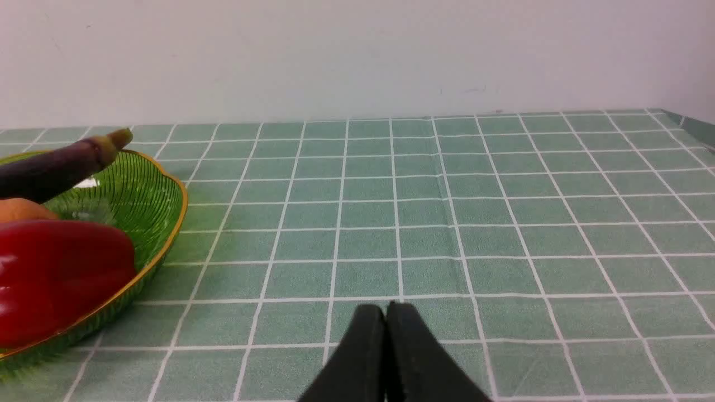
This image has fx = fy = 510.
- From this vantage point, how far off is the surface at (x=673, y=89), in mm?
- I'd estimate 625 millimeters.
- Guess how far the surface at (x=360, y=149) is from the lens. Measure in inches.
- Around 22.6 inches.
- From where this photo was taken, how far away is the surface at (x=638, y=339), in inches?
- Around 13.9 inches.
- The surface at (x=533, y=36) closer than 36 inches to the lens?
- yes
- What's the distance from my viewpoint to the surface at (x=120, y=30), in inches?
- I'd estimate 22.1 inches.
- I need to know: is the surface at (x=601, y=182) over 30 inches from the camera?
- no
